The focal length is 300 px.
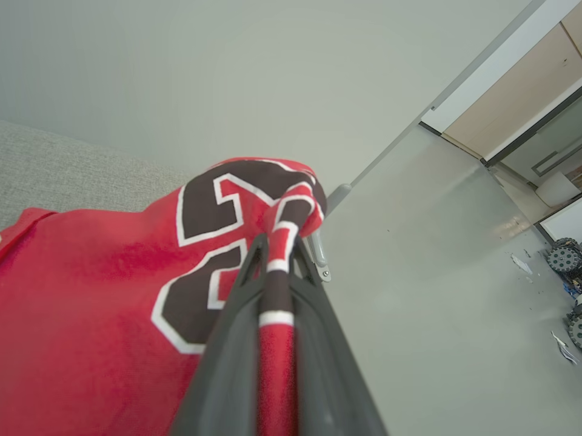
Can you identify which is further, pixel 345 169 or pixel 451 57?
pixel 345 169

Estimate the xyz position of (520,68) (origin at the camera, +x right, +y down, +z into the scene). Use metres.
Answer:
(2.082, -1.358, 2.805)

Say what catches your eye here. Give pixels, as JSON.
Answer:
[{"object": "red garment", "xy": [60, 315]}]

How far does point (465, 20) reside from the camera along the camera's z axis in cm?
53.4

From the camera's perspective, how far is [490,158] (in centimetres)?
372.8

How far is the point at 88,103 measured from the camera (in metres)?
0.486

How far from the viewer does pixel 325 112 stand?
24.44 inches

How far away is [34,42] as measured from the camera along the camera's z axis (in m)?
0.395

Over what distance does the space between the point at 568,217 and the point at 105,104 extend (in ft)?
12.597

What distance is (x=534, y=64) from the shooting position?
2.798 m

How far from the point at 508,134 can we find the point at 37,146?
14.092 ft

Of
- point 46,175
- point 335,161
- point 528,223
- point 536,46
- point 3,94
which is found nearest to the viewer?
point 46,175

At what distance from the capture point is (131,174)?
0.273 metres

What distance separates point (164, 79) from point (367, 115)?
0.409m

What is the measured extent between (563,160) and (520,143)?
73.3cm

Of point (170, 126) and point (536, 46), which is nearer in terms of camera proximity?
point (170, 126)

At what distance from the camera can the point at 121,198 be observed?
0.246 metres

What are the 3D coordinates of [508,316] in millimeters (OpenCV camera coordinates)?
(1146, 520, 1647)
